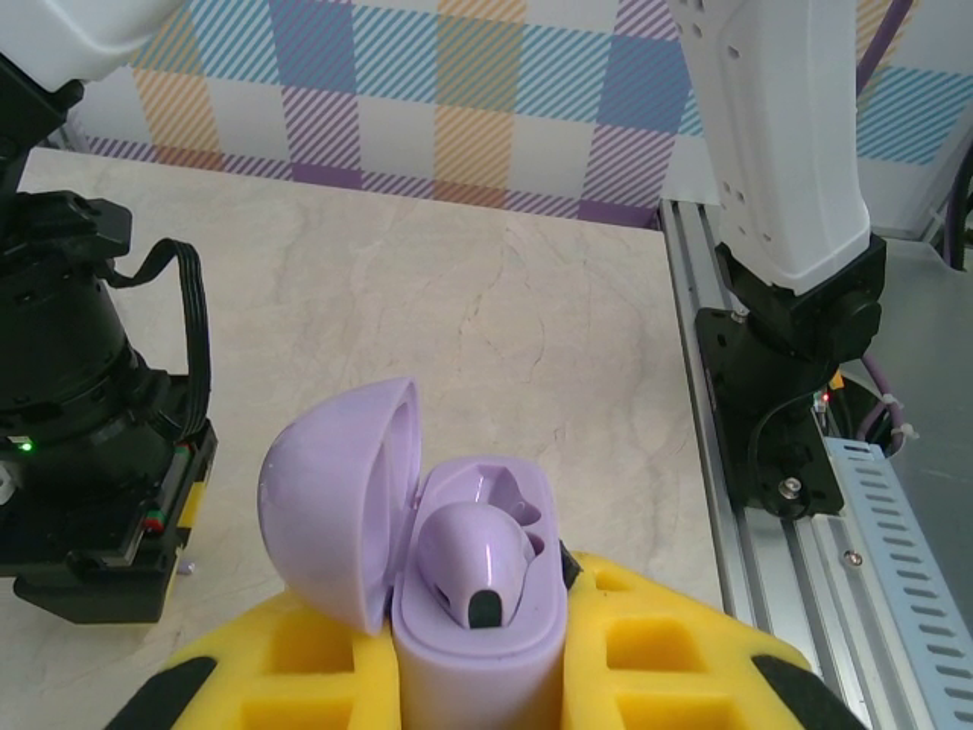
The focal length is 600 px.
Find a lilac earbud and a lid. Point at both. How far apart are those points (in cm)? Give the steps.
Lilac earbud: pixel (475, 555), depth ≈ 6.5 cm
Lid: pixel (339, 475), depth ≈ 6.6 cm
Gap across the image ≈ 1.7 cm
Depth gap = 6.6 - 6.5 = 0.1 cm
Distance = √(gap across the image² + depth gap²) = √(1.7² + 0.1²) = 1.7 cm
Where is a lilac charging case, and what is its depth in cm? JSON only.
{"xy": [345, 508], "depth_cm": 6.3}
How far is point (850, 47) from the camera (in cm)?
23.5
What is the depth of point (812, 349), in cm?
36.1
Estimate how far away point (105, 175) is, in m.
0.63
